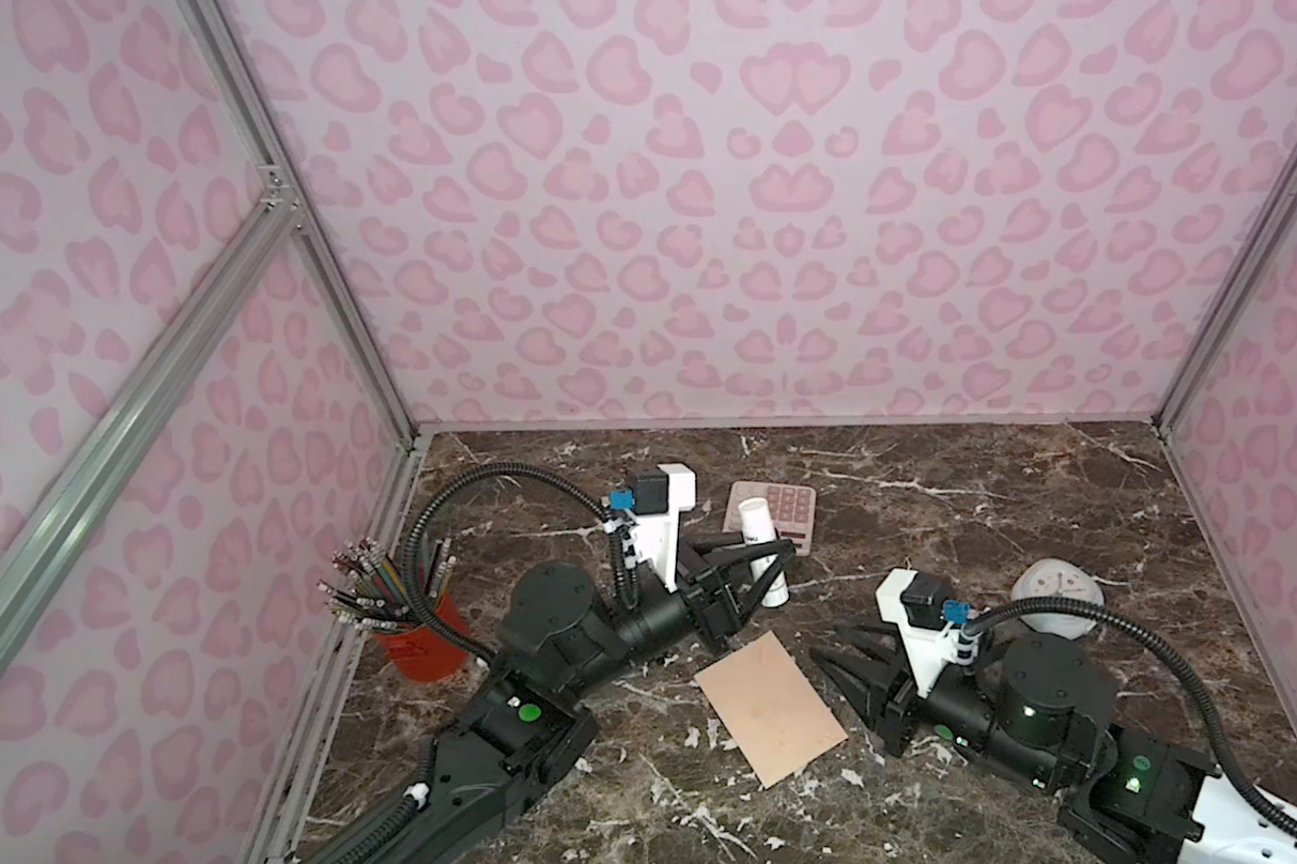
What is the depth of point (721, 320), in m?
1.129
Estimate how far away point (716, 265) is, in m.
1.067
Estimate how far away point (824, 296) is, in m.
1.099
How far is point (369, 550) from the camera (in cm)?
85.8
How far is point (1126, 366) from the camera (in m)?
1.196
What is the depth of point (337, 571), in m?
0.844
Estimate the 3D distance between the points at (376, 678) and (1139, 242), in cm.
110.9
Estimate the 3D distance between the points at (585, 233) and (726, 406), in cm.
34.6
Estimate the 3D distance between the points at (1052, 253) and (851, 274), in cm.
26.4
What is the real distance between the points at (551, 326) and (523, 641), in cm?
71.5
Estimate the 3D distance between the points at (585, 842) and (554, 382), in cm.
66.2
